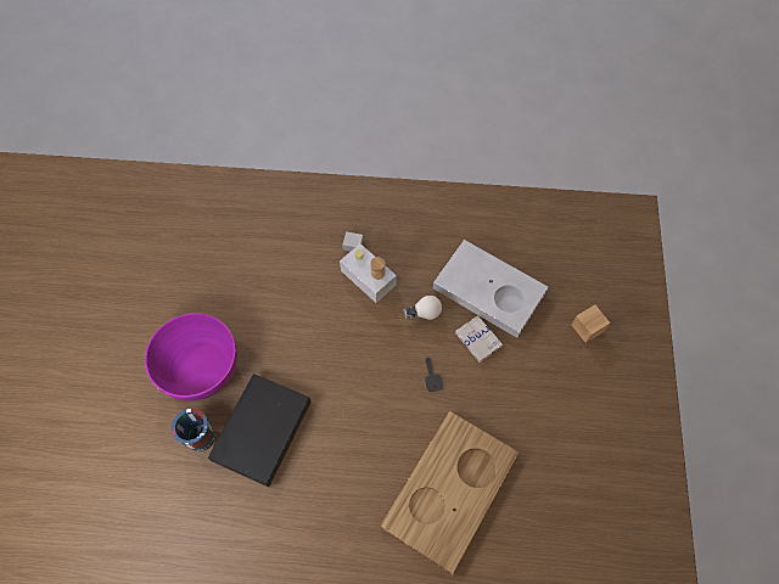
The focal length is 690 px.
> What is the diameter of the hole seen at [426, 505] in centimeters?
4.7
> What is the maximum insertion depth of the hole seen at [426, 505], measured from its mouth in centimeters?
0.7
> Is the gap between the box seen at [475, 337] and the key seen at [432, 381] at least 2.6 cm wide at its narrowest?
Yes.
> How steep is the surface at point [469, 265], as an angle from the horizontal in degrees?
0
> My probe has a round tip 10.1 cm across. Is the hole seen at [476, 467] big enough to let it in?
No.
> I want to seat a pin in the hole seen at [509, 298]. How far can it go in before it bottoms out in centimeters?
1.1
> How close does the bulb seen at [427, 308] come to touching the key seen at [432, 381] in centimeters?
5.6
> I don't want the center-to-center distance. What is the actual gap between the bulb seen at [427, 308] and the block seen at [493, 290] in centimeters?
1.9
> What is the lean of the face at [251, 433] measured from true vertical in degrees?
90
